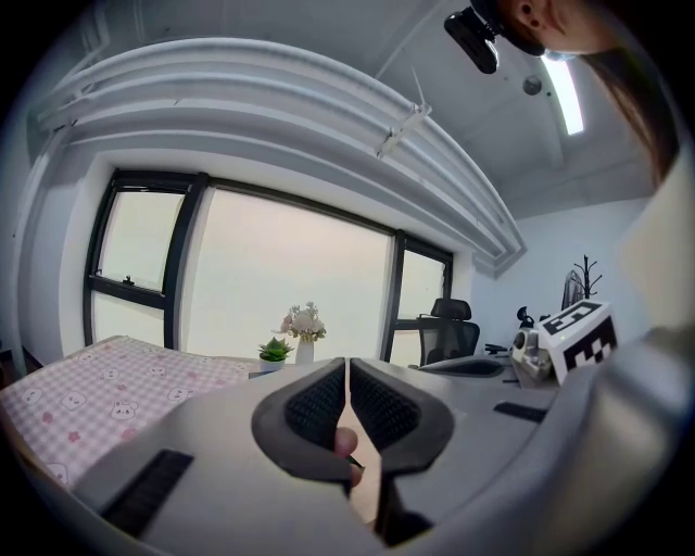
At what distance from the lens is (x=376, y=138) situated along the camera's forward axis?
757 millimetres

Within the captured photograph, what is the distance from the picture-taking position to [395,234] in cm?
148.9

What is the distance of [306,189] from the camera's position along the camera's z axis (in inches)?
40.78

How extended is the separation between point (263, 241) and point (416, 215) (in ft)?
3.955

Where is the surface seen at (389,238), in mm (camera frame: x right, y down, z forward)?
(414, -365, 1524)

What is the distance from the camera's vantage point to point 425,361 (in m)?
1.161

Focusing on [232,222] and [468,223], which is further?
[468,223]

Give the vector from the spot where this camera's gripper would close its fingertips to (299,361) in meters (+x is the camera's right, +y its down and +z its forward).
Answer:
(-0.196, 0.288, 0.494)

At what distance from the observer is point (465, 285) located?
1.647 meters

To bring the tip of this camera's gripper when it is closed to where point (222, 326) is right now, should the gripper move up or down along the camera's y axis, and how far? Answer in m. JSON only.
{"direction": "down", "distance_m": 0.293}

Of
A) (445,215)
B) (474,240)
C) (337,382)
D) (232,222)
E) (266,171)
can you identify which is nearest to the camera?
(337,382)

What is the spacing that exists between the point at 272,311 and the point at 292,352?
53.9 cm

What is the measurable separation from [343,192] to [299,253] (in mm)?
538

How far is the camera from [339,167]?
0.972 meters

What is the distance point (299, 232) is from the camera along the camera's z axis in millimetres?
1194

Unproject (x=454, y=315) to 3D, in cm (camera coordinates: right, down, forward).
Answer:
(91.5, 33.2, 122.2)

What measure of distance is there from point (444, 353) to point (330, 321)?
96.1 centimetres

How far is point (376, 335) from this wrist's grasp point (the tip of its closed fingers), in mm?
1438

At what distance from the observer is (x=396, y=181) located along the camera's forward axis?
1.132m

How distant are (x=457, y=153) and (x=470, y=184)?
328 millimetres

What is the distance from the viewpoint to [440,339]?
3.907 feet

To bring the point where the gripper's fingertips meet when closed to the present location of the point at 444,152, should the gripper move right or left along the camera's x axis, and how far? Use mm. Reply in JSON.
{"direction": "right", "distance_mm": 564}

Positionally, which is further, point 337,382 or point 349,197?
point 349,197

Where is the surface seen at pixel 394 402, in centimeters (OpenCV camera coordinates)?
(2.3, 5.9, 6.4)

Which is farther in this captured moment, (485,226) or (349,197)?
(485,226)

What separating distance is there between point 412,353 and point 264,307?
57.85 inches

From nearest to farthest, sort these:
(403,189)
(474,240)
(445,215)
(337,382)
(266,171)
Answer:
1. (337,382)
2. (266,171)
3. (403,189)
4. (445,215)
5. (474,240)
